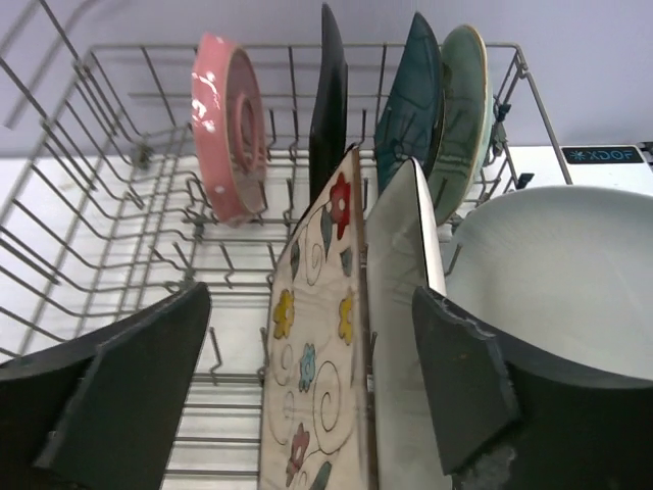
### Point to the cream floral plate.
[311, 347]

### Guess how far the point at [481, 382] is from the lens.
0.088 m

### Let me know the depth of the dark square plate.
0.305 m

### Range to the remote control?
I can't answer that: there isn't a remote control in the photo.

### For this image, determine the depth of the pink dotted plate.
0.345 m

